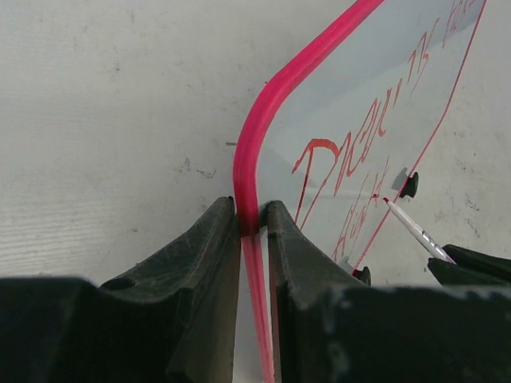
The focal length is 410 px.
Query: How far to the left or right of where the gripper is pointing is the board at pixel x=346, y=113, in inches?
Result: 1.6 inches to the right
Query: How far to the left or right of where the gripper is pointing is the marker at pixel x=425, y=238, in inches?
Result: 5.6 inches to the right
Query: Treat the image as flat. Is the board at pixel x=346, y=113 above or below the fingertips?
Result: above
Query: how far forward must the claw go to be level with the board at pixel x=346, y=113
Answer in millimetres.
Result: about 48 millimetres
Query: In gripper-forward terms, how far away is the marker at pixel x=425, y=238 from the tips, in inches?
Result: about 3.6 inches
